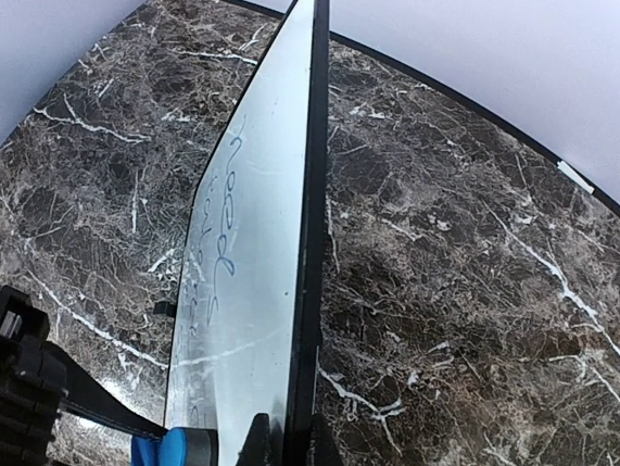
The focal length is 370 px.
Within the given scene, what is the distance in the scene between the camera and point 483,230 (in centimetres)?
38.5

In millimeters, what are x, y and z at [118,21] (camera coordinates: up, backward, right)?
(429, -596, -376)

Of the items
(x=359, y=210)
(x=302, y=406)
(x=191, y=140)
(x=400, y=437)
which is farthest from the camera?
(x=191, y=140)

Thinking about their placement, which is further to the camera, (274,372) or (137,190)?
(137,190)

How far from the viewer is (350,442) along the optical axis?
0.318 meters

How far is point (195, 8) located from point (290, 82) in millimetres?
562

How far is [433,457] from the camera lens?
30.7 cm

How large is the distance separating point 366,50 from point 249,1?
0.241 meters

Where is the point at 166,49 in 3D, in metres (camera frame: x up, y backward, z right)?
(0.295, -0.515, -0.225)

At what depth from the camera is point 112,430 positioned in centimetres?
32.4

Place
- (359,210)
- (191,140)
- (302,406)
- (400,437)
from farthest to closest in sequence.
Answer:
(191,140)
(359,210)
(400,437)
(302,406)

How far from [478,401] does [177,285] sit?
13.29 inches

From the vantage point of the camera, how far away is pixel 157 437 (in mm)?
143

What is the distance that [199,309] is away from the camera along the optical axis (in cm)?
21.0

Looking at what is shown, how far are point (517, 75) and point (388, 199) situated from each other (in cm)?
22.8

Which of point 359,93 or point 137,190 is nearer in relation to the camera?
point 137,190

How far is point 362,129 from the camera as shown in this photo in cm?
43.6

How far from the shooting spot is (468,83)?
0.436 meters

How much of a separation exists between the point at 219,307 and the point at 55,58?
65.2 cm

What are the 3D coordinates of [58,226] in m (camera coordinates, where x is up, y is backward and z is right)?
(0.010, -0.415, -0.333)

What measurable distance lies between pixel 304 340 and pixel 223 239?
10.7cm

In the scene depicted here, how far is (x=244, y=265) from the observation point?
14.4 cm

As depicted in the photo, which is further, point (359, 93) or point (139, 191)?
point (359, 93)
